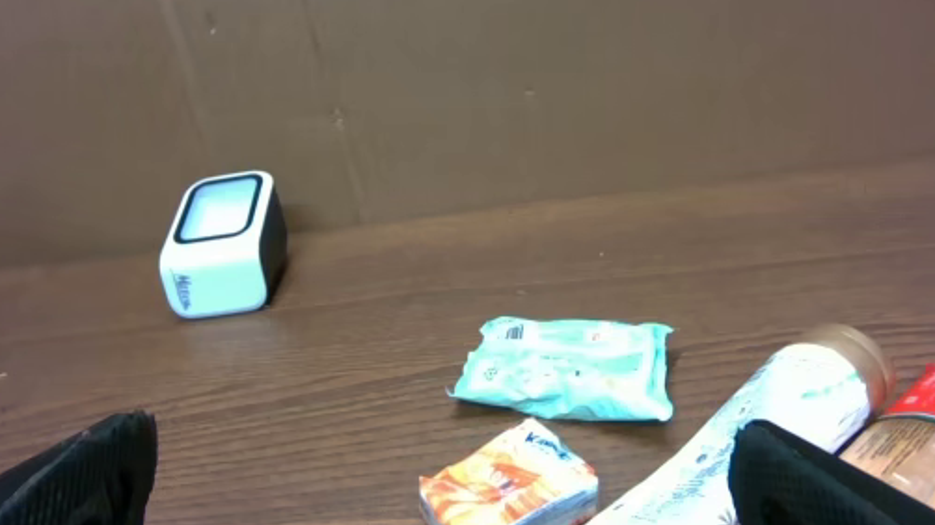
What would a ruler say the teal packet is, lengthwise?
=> 0.119 meters or so.
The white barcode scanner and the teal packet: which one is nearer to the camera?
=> The teal packet sits closer.
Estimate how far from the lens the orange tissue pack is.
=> 0.271 meters.
